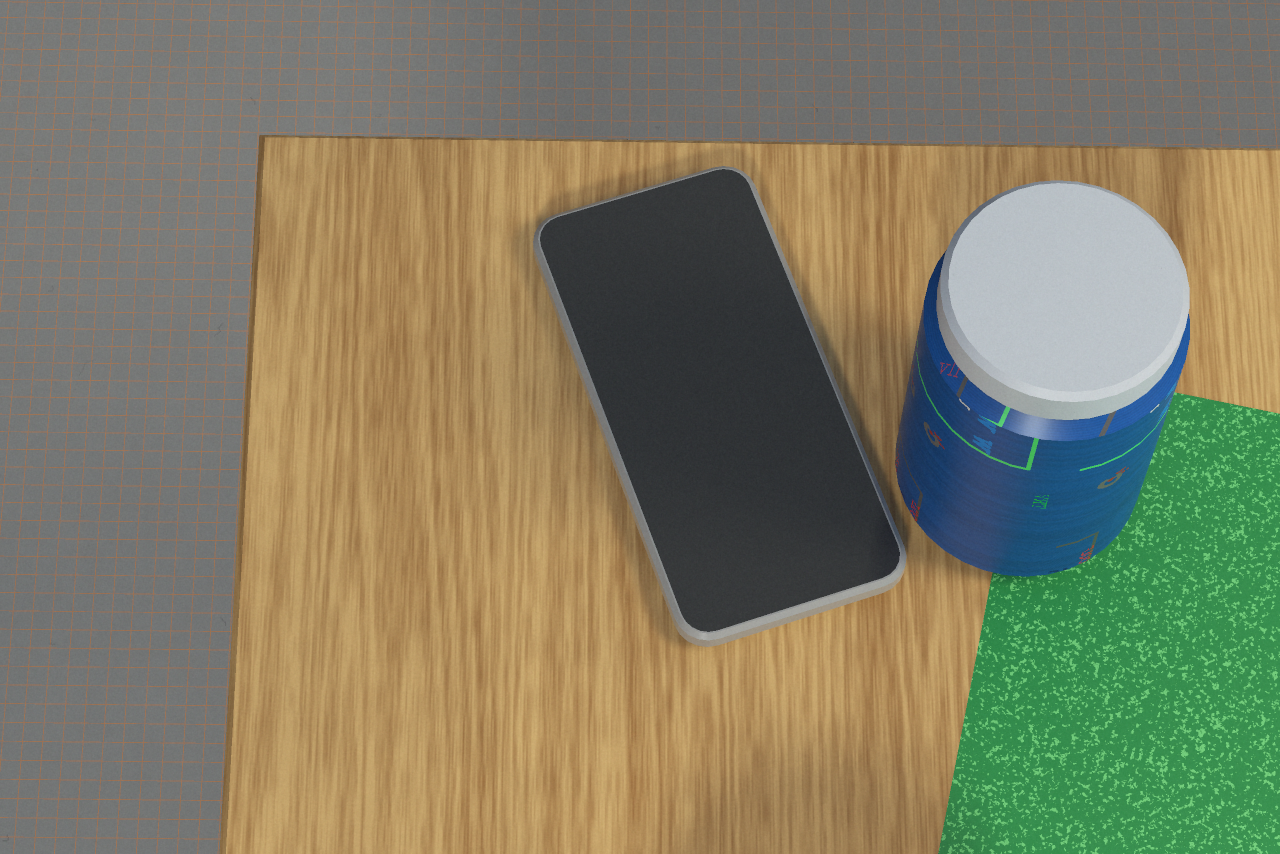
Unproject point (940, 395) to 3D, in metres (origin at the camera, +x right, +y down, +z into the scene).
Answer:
(0.082, -0.009, 0.996)

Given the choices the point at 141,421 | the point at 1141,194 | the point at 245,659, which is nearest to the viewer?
the point at 245,659

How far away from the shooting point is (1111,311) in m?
0.974

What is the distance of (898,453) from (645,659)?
0.095 m

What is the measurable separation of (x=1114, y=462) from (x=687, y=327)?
152mm

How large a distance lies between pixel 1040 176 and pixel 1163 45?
2.700 ft

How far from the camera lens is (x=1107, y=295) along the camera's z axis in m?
0.976

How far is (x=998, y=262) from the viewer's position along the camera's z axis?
3.215 feet

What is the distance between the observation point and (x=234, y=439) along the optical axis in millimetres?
1818

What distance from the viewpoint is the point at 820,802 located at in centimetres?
103.8

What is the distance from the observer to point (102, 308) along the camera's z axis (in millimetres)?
1847

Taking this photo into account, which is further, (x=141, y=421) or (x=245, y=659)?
(x=141, y=421)

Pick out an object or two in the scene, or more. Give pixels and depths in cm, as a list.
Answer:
- jar (1041, 377): 96.5 cm

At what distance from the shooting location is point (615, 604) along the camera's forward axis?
106.3 cm

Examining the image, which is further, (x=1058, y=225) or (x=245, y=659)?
(x=245, y=659)

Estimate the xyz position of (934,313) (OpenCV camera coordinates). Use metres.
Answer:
(0.080, -0.031, 0.992)

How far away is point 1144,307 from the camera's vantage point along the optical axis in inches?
38.39

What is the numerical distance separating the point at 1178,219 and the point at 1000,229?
0.154m
